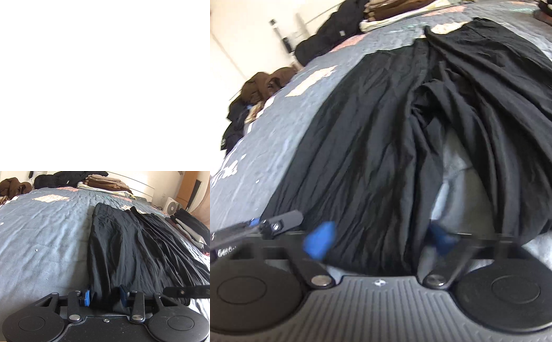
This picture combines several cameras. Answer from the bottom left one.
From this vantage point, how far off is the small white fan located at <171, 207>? about 55 in
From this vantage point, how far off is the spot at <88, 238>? about 9 in
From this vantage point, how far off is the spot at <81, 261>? about 7 in
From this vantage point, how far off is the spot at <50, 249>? about 7 in
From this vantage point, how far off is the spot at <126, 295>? about 4 in
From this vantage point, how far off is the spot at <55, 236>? about 8 in
